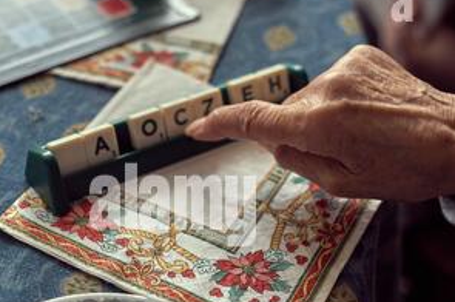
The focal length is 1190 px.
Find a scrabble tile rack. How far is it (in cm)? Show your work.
Location: (128, 153)
Edges: (36, 190), (307, 79)
Size in pixels = √((307 − 36)² + (190 − 79)²) = 293 px
Physical size ≈ 17.1 cm
Depth = focal length × physical size ÷ size in pixels = 1190 × 17.1 ÷ 293 = 69.5 cm
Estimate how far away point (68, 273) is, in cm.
66.9
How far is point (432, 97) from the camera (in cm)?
71.6
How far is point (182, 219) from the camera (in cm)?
69.7
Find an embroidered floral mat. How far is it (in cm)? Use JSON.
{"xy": [212, 267], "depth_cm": 67.0}
